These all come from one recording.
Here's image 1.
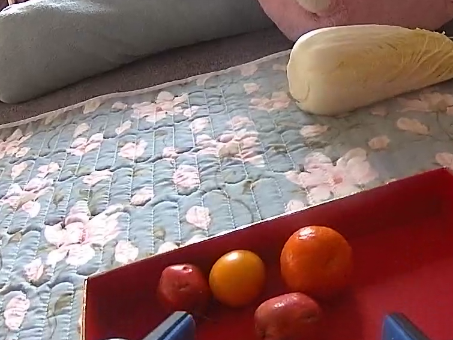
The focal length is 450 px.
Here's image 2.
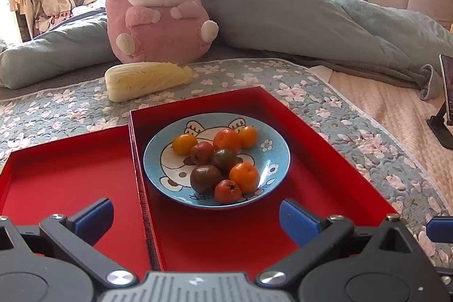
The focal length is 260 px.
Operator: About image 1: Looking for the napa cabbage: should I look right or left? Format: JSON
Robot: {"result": "right"}
